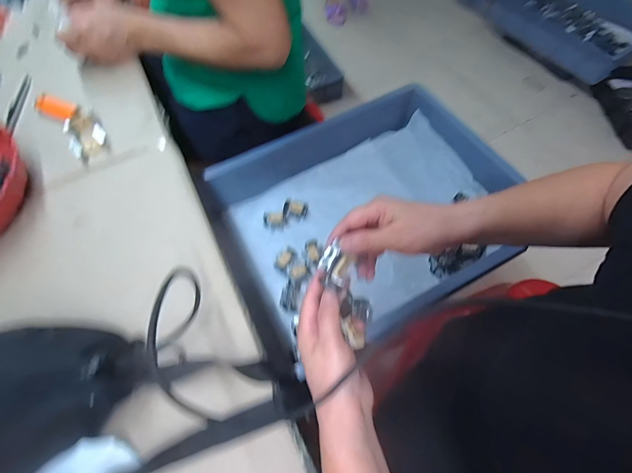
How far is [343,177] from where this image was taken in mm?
730

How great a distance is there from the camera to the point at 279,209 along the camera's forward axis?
69.0 cm

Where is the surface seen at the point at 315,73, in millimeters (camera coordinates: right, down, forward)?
(-3, -831, 1619)

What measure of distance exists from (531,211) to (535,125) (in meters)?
1.56

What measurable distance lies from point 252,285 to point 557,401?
0.50m

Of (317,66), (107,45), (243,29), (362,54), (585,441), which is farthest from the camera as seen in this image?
(362,54)

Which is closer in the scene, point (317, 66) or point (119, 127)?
point (119, 127)

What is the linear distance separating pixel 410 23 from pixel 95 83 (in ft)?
6.00

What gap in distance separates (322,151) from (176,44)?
33.5cm

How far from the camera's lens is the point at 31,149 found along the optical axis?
1.518ft

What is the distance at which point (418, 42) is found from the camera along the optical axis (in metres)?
1.84

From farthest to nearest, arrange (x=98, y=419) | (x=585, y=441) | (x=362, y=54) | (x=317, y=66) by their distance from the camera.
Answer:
(x=362, y=54) → (x=317, y=66) → (x=585, y=441) → (x=98, y=419)

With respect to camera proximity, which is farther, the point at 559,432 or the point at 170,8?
the point at 170,8

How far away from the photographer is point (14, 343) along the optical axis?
0.28 metres

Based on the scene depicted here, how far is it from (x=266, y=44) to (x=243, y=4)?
6.3 centimetres

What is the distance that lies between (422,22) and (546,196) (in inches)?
75.10

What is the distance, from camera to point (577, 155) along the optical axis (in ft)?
4.94

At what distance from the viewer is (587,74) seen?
1347 millimetres

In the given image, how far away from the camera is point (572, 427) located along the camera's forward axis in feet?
1.25

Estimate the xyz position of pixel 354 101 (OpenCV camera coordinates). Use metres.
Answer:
(0.192, -0.671, 1.580)

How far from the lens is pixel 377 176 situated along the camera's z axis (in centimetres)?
74.5

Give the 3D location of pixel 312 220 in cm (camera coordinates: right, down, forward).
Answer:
(-0.8, -3.4, 68.5)

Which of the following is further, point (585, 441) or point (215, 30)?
point (215, 30)
